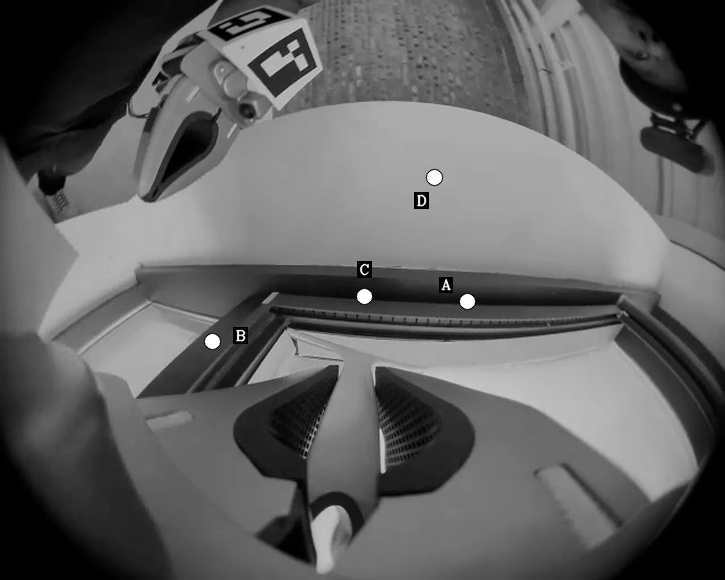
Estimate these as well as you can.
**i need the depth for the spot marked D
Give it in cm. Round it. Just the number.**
22

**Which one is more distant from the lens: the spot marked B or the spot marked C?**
spot marked C

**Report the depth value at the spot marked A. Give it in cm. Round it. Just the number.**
24

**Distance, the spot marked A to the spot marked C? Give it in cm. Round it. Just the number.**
16

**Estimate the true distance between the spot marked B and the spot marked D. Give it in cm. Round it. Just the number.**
37

